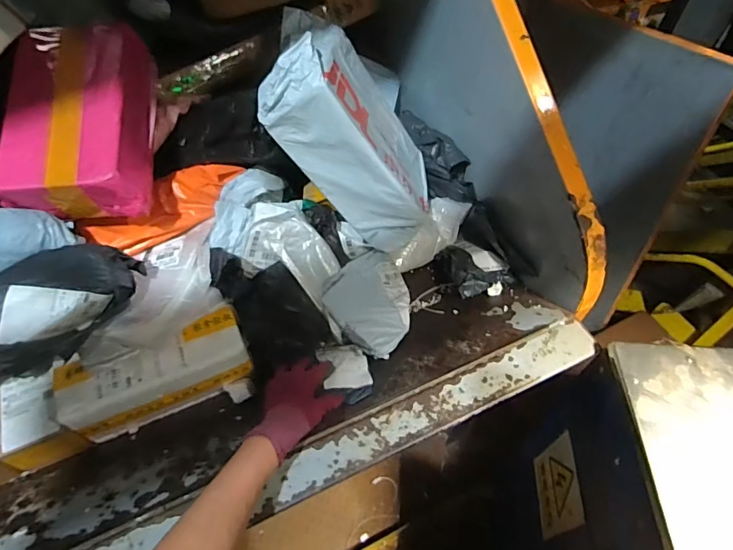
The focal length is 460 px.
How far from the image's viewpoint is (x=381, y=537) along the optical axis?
49.20 inches

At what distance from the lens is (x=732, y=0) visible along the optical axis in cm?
106.1

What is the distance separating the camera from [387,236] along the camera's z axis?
31.33 inches

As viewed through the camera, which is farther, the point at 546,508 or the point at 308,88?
the point at 546,508

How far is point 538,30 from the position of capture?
4.428 ft

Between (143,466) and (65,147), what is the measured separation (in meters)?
0.46

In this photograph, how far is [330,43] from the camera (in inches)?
27.06

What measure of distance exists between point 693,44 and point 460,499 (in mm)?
1314

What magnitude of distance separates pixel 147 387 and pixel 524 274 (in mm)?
639

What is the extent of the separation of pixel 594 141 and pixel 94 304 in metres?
1.39

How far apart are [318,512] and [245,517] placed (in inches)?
35.83

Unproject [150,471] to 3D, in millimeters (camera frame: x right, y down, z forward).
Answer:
(-294, 267, 618)

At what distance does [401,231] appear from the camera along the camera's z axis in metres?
0.79

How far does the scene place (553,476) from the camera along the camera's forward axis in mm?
843

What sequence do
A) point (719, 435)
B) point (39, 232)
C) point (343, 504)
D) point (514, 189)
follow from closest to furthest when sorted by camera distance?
1. point (719, 435)
2. point (39, 232)
3. point (514, 189)
4. point (343, 504)

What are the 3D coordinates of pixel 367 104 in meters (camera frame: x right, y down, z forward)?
(0.001, -0.275, 0.737)

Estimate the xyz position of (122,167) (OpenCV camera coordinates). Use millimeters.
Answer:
(-340, -150, 635)

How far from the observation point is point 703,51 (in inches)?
42.37

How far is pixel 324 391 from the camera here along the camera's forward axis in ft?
2.13

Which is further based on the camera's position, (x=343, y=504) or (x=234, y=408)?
(x=343, y=504)

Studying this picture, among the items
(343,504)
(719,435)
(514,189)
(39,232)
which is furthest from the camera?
(343,504)

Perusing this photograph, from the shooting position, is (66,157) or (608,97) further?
(608,97)

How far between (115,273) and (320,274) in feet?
1.02
